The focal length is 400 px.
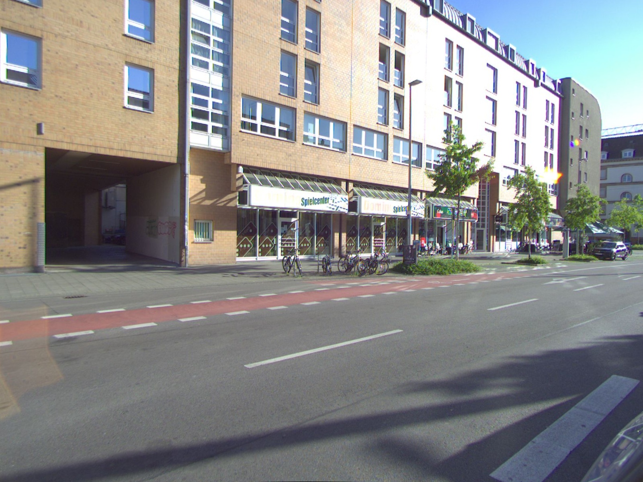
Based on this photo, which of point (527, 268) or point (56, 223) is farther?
point (56, 223)

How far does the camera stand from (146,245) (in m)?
20.6

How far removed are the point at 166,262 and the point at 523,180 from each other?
943 inches

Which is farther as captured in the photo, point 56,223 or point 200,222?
point 56,223

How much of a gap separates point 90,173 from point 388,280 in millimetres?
17222

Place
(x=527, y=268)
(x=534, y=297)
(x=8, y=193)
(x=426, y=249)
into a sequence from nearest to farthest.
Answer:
(x=534, y=297) → (x=8, y=193) → (x=527, y=268) → (x=426, y=249)

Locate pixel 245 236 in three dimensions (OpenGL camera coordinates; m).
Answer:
(-3.92, 0.23, -20.35)

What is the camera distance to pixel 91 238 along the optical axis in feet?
97.0

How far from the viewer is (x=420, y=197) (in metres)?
28.8

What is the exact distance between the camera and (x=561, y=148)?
4720 cm

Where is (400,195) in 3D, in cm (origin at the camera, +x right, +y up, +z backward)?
(553, 310, -2834)

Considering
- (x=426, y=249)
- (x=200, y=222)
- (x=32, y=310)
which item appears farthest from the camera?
(x=426, y=249)

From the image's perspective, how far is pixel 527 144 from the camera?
4102cm

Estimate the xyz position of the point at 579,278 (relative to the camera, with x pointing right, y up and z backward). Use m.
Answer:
(10.07, -1.43, -15.92)

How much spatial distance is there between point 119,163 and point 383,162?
51.3 feet

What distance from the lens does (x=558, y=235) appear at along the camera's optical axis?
48.9 metres

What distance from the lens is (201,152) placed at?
1838cm

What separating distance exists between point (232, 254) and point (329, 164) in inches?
298

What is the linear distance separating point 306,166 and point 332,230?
4.51 meters

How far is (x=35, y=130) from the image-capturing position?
13.6 meters

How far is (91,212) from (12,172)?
58.4 feet

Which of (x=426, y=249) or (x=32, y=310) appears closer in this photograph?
(x=32, y=310)

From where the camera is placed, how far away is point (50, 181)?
25598 mm
